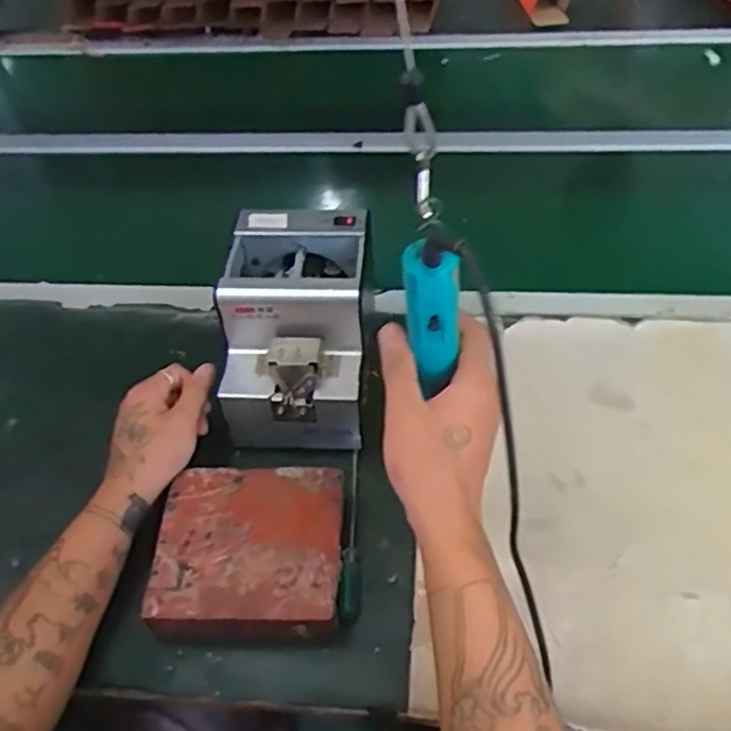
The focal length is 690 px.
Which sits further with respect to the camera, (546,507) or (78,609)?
(546,507)

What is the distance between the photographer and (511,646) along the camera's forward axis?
405mm

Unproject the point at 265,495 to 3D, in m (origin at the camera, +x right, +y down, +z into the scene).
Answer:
(-0.083, 0.108, 0.577)

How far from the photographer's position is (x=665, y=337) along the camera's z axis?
72.0cm

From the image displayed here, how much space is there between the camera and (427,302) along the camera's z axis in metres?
0.405

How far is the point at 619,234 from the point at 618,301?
1281 mm

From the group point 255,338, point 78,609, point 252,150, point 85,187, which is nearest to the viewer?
point 78,609

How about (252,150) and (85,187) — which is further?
(85,187)

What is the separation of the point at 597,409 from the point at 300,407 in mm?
288

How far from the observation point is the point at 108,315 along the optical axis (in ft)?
2.576

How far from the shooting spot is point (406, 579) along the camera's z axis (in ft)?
1.849

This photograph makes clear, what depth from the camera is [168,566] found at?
53.9cm

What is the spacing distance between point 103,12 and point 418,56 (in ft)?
2.110

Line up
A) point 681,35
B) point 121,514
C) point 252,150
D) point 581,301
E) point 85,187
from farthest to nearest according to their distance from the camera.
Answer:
point 681,35, point 85,187, point 252,150, point 581,301, point 121,514

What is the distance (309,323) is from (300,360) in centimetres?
3.4

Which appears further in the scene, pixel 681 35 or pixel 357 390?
pixel 681 35

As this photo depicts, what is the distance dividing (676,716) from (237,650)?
0.318 metres

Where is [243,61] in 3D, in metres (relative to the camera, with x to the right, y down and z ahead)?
(-0.215, -0.537, 1.224)

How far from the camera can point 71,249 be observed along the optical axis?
1289mm

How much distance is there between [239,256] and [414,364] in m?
0.264

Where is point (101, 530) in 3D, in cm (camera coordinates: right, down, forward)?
(-20.7, 13.0, 54.5)

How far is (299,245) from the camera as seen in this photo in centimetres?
63.8

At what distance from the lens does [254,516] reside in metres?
0.565
